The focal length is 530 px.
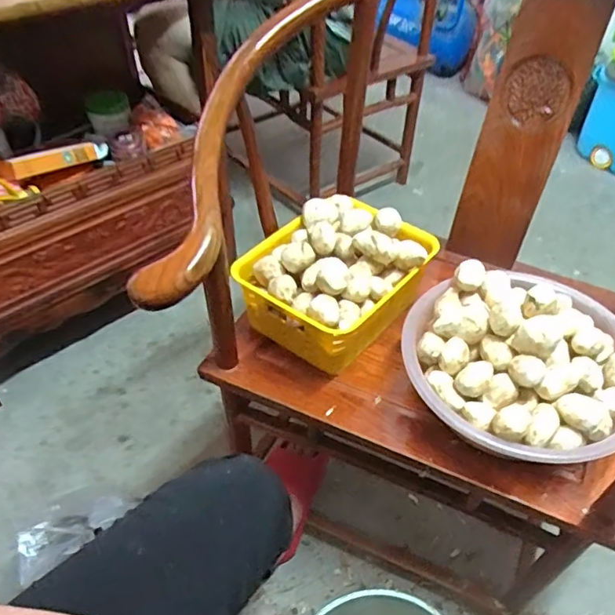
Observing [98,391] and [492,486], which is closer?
[492,486]

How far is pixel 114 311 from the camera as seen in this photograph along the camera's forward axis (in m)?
1.260

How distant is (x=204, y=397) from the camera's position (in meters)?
1.189

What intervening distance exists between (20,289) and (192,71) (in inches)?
26.02

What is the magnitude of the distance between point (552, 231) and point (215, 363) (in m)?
1.295

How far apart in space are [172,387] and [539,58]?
0.924 metres

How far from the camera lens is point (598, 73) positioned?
1797 millimetres

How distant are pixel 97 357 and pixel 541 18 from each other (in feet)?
3.512

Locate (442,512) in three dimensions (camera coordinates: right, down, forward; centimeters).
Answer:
(25.8, 39.6, 96.0)

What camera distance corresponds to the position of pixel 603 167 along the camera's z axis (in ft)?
6.198

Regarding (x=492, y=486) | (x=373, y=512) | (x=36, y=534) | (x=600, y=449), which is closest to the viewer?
(x=600, y=449)

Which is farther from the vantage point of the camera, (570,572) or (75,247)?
(75,247)

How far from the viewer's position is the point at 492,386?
596 mm

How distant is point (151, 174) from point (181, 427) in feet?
1.730

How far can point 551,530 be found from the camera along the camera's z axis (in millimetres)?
654

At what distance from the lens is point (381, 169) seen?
5.556 ft

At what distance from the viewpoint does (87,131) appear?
1240 mm

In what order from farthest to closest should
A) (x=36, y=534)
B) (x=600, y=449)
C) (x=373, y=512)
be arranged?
(x=373, y=512) → (x=36, y=534) → (x=600, y=449)

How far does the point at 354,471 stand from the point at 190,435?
0.346 m

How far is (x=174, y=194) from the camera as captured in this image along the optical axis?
1190mm

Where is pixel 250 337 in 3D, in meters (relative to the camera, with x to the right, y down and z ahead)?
(-0.080, 0.051, 0.785)

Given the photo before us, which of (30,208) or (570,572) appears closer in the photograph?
(570,572)

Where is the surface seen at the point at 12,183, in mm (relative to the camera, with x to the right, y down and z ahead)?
(-538, -215, 1059)
